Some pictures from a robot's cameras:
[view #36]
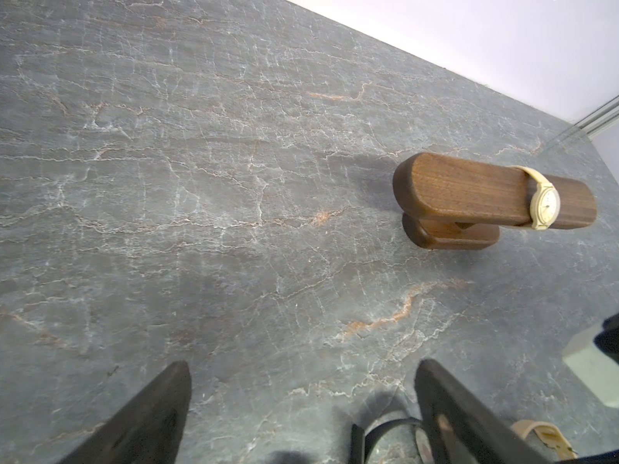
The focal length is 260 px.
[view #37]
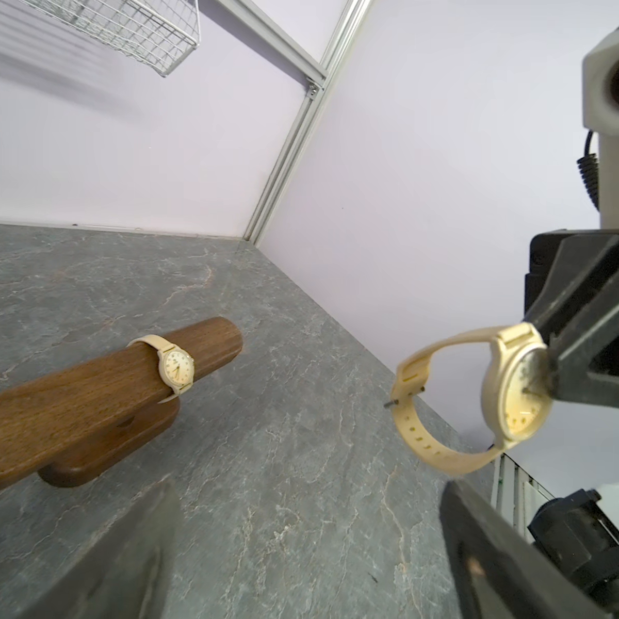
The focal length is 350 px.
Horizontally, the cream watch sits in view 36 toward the right.
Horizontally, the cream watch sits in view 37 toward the left.
